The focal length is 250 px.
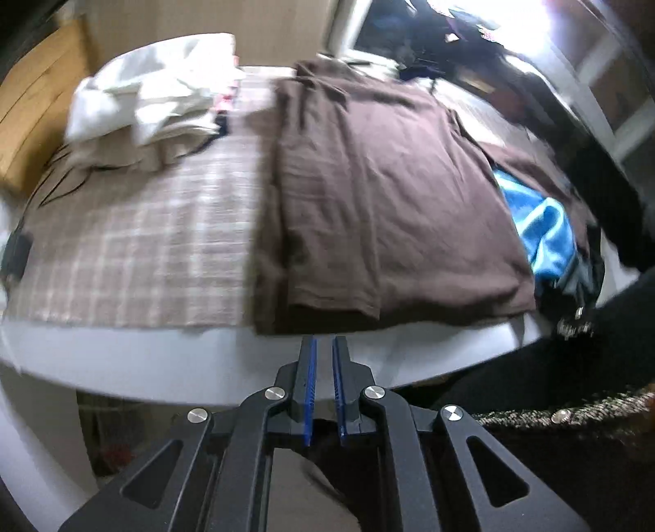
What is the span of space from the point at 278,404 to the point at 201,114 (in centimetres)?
31.2

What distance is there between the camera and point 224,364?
0.681 feet

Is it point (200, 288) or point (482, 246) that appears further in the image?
point (482, 246)

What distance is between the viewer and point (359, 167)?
0.311 metres

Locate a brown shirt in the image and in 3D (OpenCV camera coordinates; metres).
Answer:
(381,197), at (0.070, -0.100, 0.305)

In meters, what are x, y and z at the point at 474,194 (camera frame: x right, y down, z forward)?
(0.251, -0.138, 0.360)

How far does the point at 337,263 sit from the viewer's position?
9.97 inches

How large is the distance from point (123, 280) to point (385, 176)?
1.142 feet

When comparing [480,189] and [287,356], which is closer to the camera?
[287,356]

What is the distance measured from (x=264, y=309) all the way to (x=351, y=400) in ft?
0.549

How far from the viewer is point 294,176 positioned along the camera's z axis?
10.97 inches

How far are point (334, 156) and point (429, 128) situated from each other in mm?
249

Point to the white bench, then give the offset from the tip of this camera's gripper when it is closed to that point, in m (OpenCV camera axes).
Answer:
(164, 360), offset (-0.152, 0.045, 0.062)

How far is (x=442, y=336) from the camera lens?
27.6 cm

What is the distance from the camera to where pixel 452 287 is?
28.1 cm

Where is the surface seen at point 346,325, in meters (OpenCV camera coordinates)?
(0.020, 0.049, 0.247)

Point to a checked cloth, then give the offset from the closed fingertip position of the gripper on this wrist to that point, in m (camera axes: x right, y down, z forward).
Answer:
(135,246), offset (-0.210, -0.068, 0.089)

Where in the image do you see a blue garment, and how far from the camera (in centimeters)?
(540, 233), 33.5 centimeters

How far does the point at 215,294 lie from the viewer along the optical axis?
0.226 m

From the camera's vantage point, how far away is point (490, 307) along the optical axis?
0.975 ft

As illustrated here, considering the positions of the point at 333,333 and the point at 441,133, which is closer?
the point at 333,333
